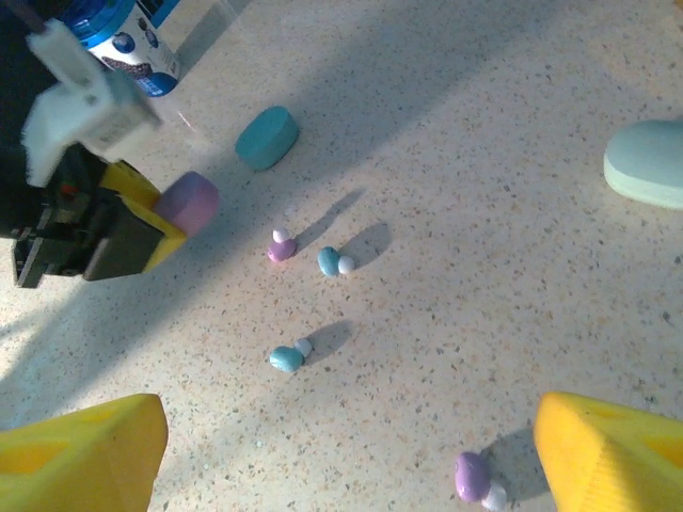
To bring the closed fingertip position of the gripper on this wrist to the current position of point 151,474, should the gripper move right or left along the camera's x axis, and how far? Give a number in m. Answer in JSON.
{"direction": "left", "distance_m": 0.042}

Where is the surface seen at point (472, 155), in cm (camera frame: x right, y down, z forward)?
(9.0, -7.3, 29.0)

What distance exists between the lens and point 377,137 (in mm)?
337

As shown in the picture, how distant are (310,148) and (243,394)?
0.21 meters

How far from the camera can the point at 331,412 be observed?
0.25 metres

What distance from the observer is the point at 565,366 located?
0.682 ft

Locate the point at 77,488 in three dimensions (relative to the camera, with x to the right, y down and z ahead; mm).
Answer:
(-42, 36, 65)

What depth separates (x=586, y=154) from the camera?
254 millimetres

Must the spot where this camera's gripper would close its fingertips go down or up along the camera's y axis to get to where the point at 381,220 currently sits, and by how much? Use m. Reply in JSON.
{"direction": "up", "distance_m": 0.063}

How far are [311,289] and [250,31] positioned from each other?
38.5 centimetres

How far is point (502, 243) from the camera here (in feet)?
0.82

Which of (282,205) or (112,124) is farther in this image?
(282,205)

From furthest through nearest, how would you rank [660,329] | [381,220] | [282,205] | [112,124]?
1. [282,205]
2. [381,220]
3. [112,124]
4. [660,329]

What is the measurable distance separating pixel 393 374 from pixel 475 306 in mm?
62

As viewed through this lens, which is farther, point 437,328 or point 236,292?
point 236,292

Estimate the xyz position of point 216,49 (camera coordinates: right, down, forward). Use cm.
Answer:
(-16.2, -26.9, 52.9)

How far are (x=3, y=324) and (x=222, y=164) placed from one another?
11.75 inches

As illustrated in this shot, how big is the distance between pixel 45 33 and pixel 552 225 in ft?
0.97

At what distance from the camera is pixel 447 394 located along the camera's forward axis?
0.23 m

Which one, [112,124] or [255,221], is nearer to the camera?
[112,124]

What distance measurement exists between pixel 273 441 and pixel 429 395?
0.10 m

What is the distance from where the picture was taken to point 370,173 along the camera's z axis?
1.056 ft

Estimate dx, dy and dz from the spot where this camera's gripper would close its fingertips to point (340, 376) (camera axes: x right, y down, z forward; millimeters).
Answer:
(-3, 36, 163)

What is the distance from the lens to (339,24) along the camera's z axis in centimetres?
43.6

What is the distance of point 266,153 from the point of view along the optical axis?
0.36 metres

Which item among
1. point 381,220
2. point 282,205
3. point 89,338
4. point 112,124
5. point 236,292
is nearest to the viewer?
point 112,124

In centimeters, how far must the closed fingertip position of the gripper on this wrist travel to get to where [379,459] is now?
15.2
